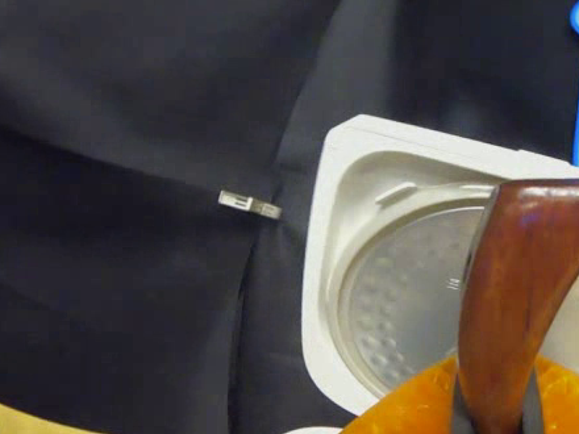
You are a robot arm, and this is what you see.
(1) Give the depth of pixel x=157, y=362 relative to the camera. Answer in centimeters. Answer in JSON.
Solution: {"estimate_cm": 63.5}
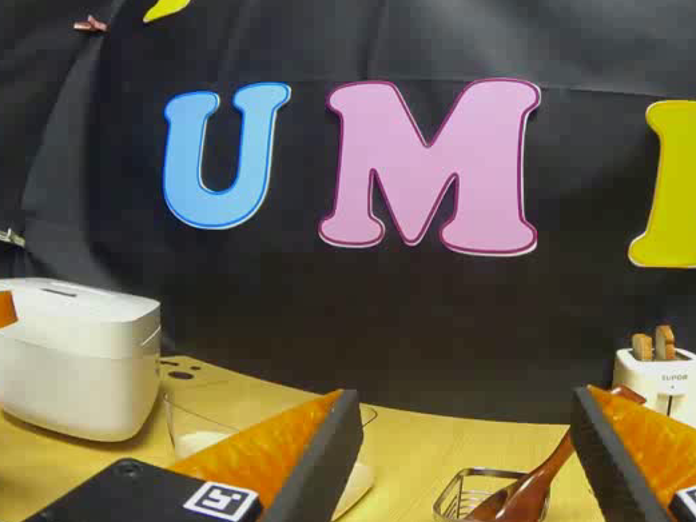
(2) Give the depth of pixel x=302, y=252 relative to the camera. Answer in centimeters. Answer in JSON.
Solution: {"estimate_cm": 76.0}
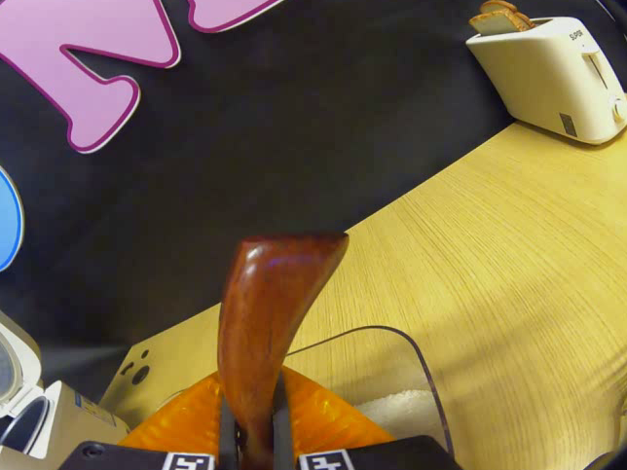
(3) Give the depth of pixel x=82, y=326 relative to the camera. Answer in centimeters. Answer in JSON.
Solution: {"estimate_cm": 46.5}
